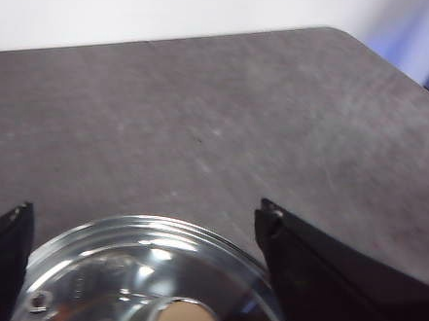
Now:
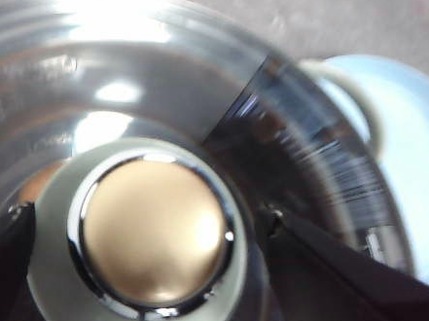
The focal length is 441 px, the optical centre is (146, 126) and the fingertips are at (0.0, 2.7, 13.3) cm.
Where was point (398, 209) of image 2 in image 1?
out of view
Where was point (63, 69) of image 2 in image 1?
[125, 264]
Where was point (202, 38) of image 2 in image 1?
[215, 251]
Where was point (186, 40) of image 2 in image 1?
[204, 251]
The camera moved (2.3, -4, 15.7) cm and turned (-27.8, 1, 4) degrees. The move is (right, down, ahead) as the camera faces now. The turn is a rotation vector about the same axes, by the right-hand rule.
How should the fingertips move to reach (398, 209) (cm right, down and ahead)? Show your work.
In image 1: out of view, so can't triangulate
Depth: about 18.6 cm
Right of the camera = (x - centre x) * depth / focal length = (398 - 146) * 18.6 / 441 = 10.6 cm
Down from the camera = (y - centre y) * depth / focal length = (209 - 126) * 18.6 / 441 = 3.5 cm
From the fingertips = (right, down, depth) - fingertips = (10.6, 3.5, 18.6) - (0.0, 2.7, 13.3) = (10.6, 0.8, 5.3) cm
Would the fingertips close on that exact spot? no
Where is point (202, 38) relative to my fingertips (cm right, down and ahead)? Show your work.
In image 1: (215, 251)
Lens distortion: small
Without the rotation = (215, 251) rotated by (27.8, -1, -4) degrees = (207, 28)
Disparity in y = 28 - 38 = -10 px
Pixels from centre = 28 - 126 = -98 px
Depth = (focal length * move down - pixels from centre * move ahead) / disparity = (441 * (-4) - (-98) * 15.7) / (-10) = (-1764 - (-1538.6)) / (-10) = -225.4 / (-10) = 22.5 cm
Right of the camera = (x - centre x) * depth / focal length = (202 - 146) * 22.5 / 441 = 2.9 cm
Down from the camera = (y - centre y) * depth / focal length = (38 - 126) * 22.5 / 441 = -4.5 cm
From the fingertips = (right, down, depth) - fingertips = (2.9, -4.5, 22.5) - (0.0, 2.7, 13.3) = (2.9, -7.2, 9.2) cm
Would the fingertips close on that exact spot? no
